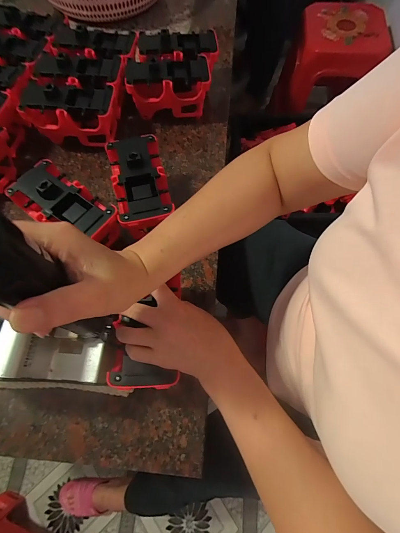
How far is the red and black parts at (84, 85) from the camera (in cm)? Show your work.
Endpoints: (85, 27), (57, 143)
True size ≈ 22.7 cm
Apparent size = √((85 − 57)² + (143 − 27)²) = 119 px
Focal length ≈ 280 px
Depth = focal length × true size / apparent size = 280 × 22.7 / 119 = 53.4 cm
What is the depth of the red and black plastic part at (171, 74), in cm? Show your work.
Endpoints: (125, 67), (213, 67)
True size ≈ 17.2 cm
Apparent size = 213 − 125 = 88 px
Depth = focal length × true size / apparent size = 280 × 17.2 / 88 = 54.7 cm
